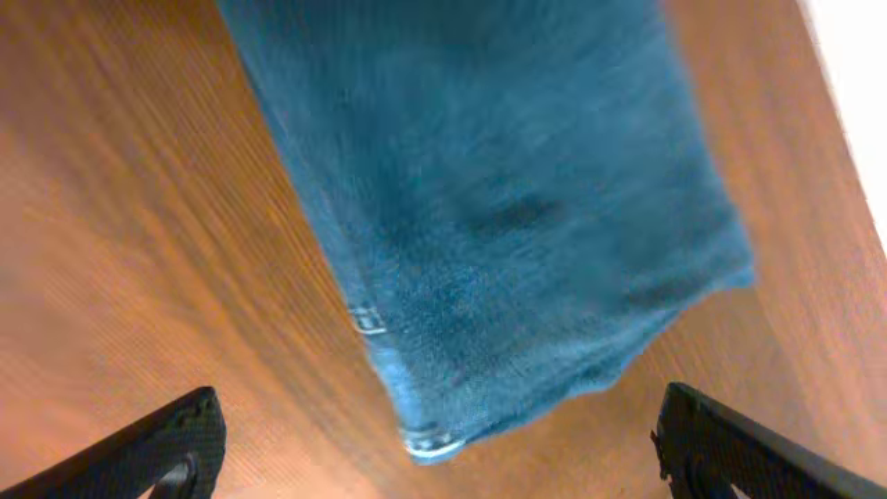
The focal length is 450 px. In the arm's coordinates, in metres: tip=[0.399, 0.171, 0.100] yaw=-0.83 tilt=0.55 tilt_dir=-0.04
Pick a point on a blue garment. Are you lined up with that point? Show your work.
Blue garment: pixel (485, 124)
Where the gripper would land: (341, 307)
Error right in the picture ~ 0.071 m
Error up in the picture ~ 0.085 m
Picture right, in the arm's axes = (cos(yaw), sin(yaw)) = (cos(-0.83), sin(-0.83)) = (0.675, -0.738)
Picture up, in the arm's axes = (-sin(yaw), cos(yaw)) = (0.738, 0.675)
Move = error right * picture right + error up * picture up = 0.071 * (0.675, -0.738) + 0.085 * (0.738, 0.675) = (0.111, 0.005) m
Target = tip + move = (0.399, 0.171) + (0.111, 0.005) = (0.510, 0.176) m
Distance to move = sqrt(0.111**2 + 0.005**2) = 0.111 m
Lined up (within 0.02 m)? 0.111 >= 0.02, so no
